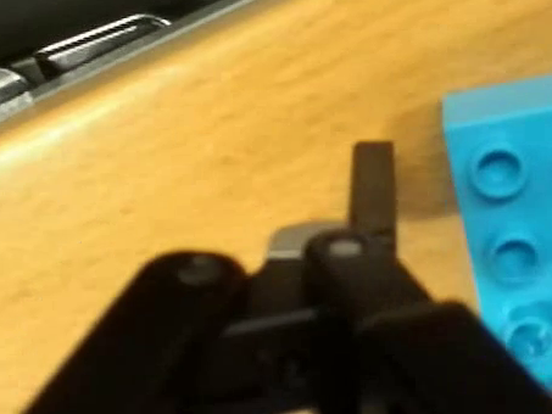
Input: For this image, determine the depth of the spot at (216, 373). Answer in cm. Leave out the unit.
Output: 11.4
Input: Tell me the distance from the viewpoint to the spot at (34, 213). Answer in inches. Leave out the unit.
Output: 7.7
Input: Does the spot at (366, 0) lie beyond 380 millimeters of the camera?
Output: no
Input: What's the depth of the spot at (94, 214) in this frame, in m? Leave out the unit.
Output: 0.194
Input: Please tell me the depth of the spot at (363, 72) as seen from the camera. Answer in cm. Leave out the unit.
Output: 17.2
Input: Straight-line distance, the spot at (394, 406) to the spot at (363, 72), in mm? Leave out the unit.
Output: 90
